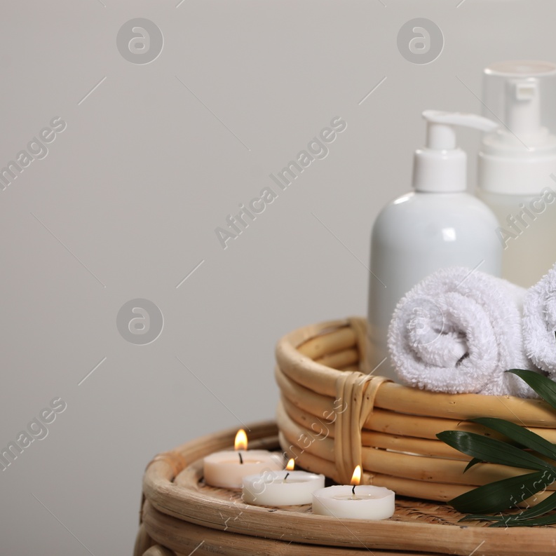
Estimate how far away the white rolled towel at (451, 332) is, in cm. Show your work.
Edge pixels: (388, 333), (522, 333)
Real size: about 6.0 cm
Apparent size = 522 - 388 = 134 px
Focal length: about 3660 px
Depth = focal length * real size / apparent size = 3660 * 6.0 / 134 = 163.9 cm
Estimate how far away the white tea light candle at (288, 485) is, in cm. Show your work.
Edge pixels: (242, 485), (324, 485)
Real size: about 3.7 cm
Apparent size = 324 - 242 = 82 px
Depth = focal length * real size / apparent size = 3660 * 3.7 / 82 = 165.1 cm
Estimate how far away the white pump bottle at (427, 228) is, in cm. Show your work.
Edge pixels: (485, 118), (378, 373)
Real size: about 12.9 cm
Apparent size = sqrt((485 - 378)^2 + (373 - 118)^2) = 277 px
Depth = focal length * real size / apparent size = 3660 * 12.9 / 277 = 170.4 cm
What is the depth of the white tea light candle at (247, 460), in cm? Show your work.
Edge pixels: (213, 486), (281, 453)
Real size: about 3.5 cm
Apparent size = sqrt((281 - 213)^2 + (486 - 453)^2) = 76 px
Depth = focal length * real size / apparent size = 3660 * 3.5 / 76 = 168.6 cm
